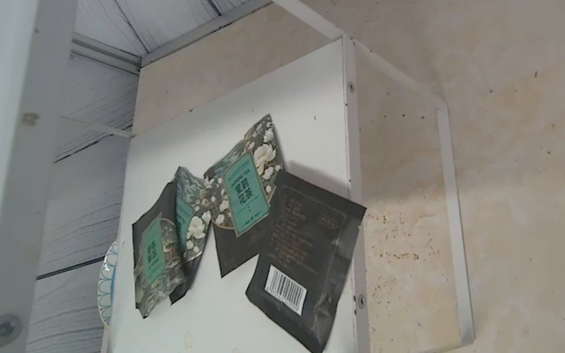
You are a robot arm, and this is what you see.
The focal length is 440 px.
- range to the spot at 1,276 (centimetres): 14
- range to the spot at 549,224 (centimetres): 32
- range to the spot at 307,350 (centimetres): 28
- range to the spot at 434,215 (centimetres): 39
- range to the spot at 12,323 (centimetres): 14
